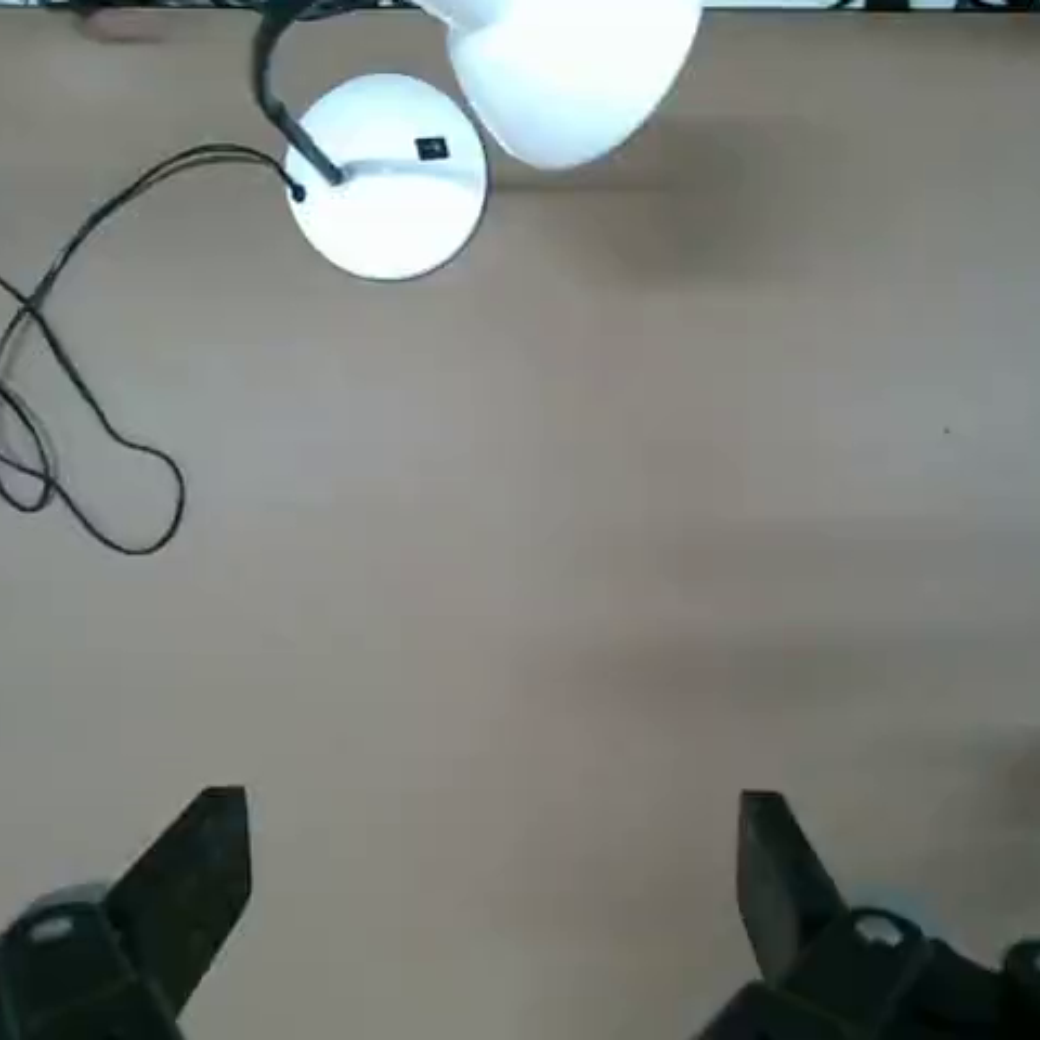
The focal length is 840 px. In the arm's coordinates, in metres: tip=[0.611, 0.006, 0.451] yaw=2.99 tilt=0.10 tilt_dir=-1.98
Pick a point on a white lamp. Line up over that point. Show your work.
White lamp: pixel (562, 76)
Going straight down, the gripper lands at: (526, 585)
Gap right in the picture ≈ 0.018 m
Gap up in the picture ≈ 0.215 m
Picture right, in the arm's axes = (cos(yaw), sin(yaw)) = (cos(2.99), sin(2.99)) = (-0.989, 0.151)
Picture up, in the arm's axes = (-sin(yaw), cos(yaw)) = (-0.151, -0.989)
Move = gap right × picture right + gap up × picture up = 0.018 × (-0.989, 0.151) + 0.215 × (-0.151, -0.989) = (-0.050, -0.210) m
Goal = tip + move = (0.611, 0.006) + (-0.050, -0.210) = (0.561, -0.204) m
Distance to move = √((-0.050)² + (-0.210)²) = 0.216 m
Lined up before the move (within 0.02 m)? 0.216 ≥ 0.02, so no
